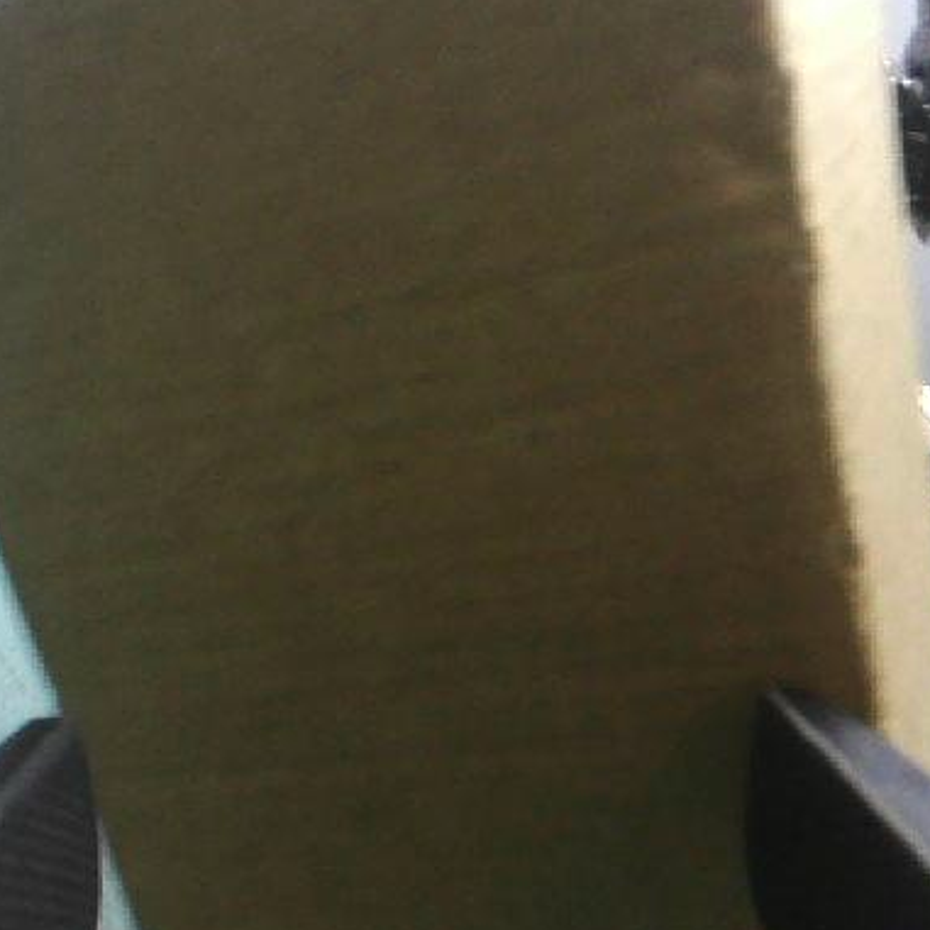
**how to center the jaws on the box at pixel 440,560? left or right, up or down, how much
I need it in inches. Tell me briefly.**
Shift 0.1 inches to the right and 0.8 inches up.

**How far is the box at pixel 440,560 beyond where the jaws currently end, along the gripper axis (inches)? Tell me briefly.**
About 0.4 inches, forward only.

